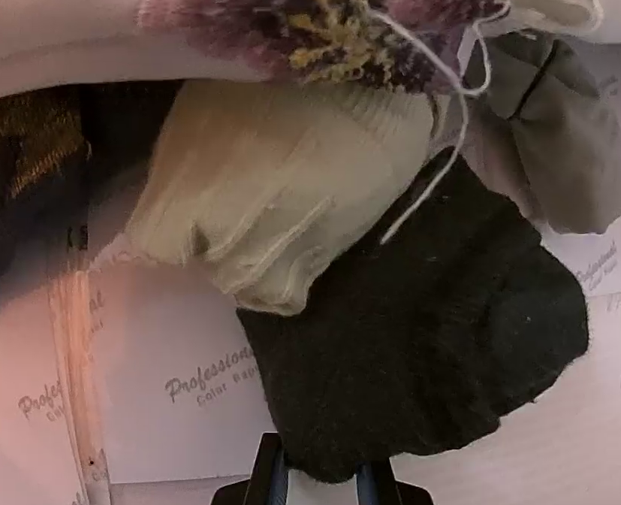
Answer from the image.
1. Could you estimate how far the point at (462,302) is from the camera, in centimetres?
roughly 9.8 centimetres
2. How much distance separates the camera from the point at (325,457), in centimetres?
roughly 9.9 centimetres
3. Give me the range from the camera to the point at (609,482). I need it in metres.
roughly 0.138 metres
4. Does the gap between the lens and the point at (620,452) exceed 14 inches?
no
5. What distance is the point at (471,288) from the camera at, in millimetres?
roughly 98 millimetres
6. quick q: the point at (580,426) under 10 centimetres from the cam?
no
